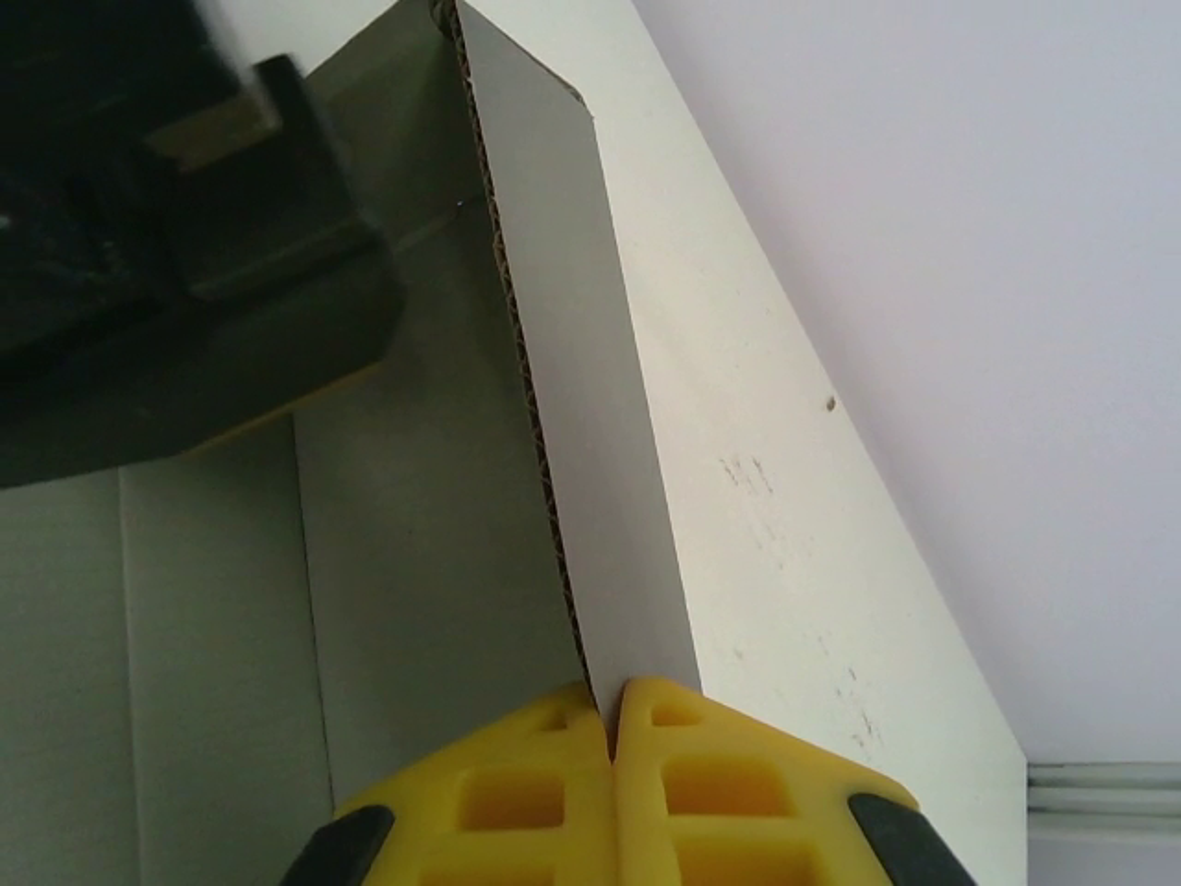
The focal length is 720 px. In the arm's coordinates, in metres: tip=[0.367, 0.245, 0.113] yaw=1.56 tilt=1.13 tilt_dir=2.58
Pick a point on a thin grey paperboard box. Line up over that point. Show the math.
Thin grey paperboard box: pixel (248, 626)
Going straight down, the gripper lands at: (262, 737)
Offset right in the image ≈ -0.006 m
Offset up in the image ≈ 0.023 m
Image right, in the arm's axes = (cos(yaw), sin(yaw)) = (cos(1.56), sin(1.56)) = (0.011, 1.000)
Image up, in the arm's axes = (-sin(yaw), cos(yaw)) = (-1.000, 0.011)
Move = offset right × image right + offset up × image up = -0.006 × (0.011, 1.000) + 0.023 × (-1.000, 0.011) = (-0.023, -0.006) m
Target = tip + move = (0.367, 0.245) + (-0.023, -0.006) = (0.344, 0.239) m
Distance to move = √((-0.023)² + (-0.006)²) = 0.024 m
Lined up already (within 0.02 m)? 0.024 ≥ 0.02, so no
